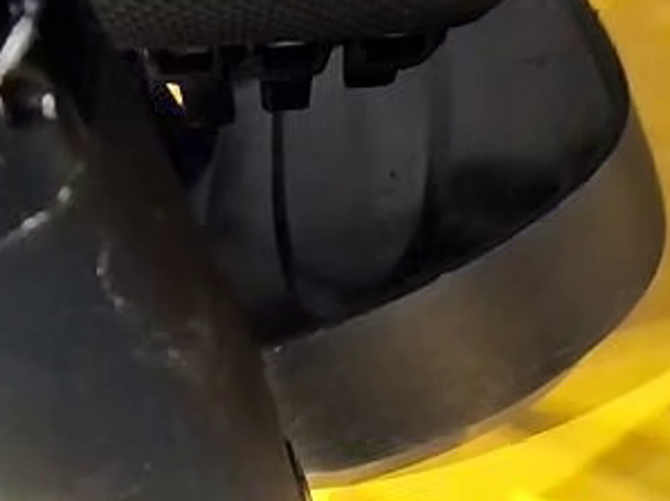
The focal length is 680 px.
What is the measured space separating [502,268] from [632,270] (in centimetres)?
2.7

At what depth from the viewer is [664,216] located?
5.50 inches

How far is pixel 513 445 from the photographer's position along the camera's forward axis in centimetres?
12.6

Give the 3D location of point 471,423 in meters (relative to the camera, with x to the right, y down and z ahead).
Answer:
(0.023, 0.030, 0.123)

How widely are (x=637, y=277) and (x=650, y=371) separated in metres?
0.02

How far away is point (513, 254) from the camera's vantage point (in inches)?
4.68

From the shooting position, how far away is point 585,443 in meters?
0.12

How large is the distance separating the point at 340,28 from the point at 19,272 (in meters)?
0.04

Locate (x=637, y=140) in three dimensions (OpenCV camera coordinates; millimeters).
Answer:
(53, -20, 134)

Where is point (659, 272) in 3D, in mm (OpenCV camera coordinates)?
(59, 4, 141)

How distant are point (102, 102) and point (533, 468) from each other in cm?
9.9

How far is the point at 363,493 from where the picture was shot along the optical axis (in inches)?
5.16

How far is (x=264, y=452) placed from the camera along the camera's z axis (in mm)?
68

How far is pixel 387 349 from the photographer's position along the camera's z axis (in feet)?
0.38

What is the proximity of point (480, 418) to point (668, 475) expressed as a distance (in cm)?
2.8

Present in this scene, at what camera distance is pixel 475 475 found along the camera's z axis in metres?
0.12

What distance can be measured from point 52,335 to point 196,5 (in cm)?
3.3

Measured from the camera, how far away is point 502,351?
12.1 cm
